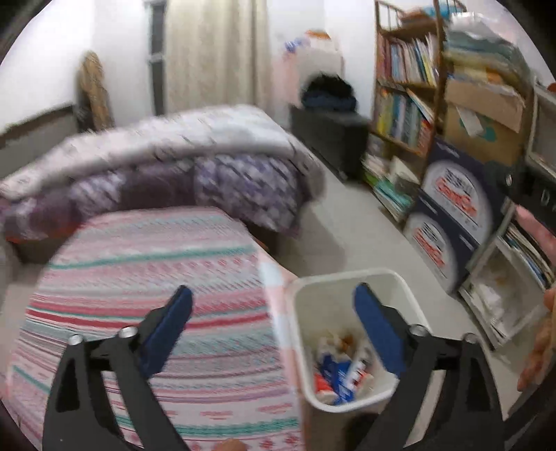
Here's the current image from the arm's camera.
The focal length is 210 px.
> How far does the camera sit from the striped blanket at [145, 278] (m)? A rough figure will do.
Around 0.35 meters
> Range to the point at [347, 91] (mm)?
Around 1536 millimeters
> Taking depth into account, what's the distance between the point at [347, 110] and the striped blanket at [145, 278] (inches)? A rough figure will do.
Around 73 inches
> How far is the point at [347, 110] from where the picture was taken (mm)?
Around 1544 millimeters
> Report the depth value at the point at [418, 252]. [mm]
Around 764 millimeters
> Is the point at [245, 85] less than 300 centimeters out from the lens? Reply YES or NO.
YES
